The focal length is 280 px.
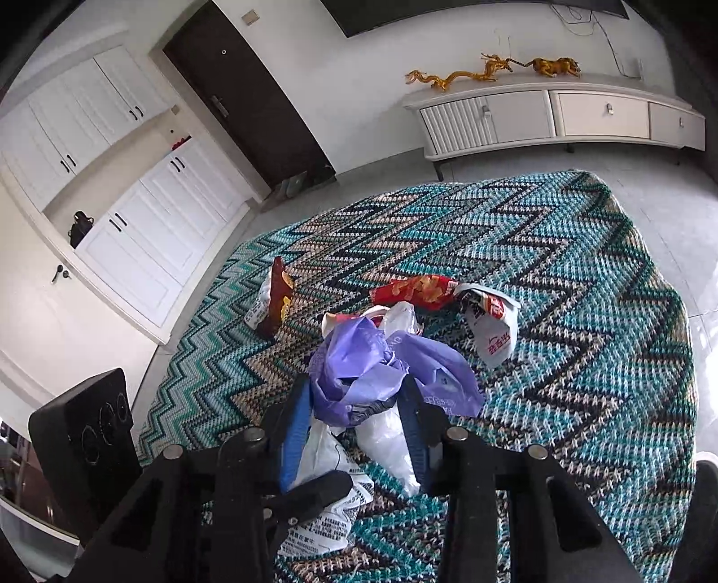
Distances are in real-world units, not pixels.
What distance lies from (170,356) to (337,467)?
1.806 m

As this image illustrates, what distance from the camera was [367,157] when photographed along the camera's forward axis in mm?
1408

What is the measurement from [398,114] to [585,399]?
4.841ft

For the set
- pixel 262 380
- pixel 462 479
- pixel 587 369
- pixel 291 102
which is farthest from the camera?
pixel 291 102

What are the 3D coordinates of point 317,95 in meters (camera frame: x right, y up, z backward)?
(-0.198, 1.150, -1.127)

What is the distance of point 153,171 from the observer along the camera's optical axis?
4.742 feet

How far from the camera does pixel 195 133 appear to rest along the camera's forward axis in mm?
1716

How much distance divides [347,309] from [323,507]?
0.532 feet

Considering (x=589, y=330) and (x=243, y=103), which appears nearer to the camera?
(x=589, y=330)

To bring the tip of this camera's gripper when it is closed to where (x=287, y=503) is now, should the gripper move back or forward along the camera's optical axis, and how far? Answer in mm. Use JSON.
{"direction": "back", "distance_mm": 21}

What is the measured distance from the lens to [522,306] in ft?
0.533

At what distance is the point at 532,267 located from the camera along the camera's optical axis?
0.174 m

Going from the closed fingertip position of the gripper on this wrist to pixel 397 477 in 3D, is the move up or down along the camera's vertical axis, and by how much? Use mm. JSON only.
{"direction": "down", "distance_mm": 48}

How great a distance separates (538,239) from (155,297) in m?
2.021

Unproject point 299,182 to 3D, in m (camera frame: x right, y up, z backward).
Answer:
(-0.412, 0.957, -1.858)

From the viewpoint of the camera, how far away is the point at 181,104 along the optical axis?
1.463m

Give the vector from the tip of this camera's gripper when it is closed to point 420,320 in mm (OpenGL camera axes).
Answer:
(47, 31, -68)

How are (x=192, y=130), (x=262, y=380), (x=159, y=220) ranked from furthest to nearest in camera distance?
1. (x=192, y=130)
2. (x=159, y=220)
3. (x=262, y=380)

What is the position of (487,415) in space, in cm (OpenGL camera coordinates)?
(7.5, -5.9, -13.7)

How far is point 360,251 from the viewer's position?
279mm

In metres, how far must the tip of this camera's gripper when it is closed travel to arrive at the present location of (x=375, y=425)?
0.023

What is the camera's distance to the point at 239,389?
0.808ft

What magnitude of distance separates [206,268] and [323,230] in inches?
76.78

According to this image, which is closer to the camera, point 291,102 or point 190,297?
point 291,102

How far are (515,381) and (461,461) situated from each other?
0.099m

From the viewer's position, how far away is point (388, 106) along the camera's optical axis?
3.639ft

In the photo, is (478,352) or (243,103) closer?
(478,352)
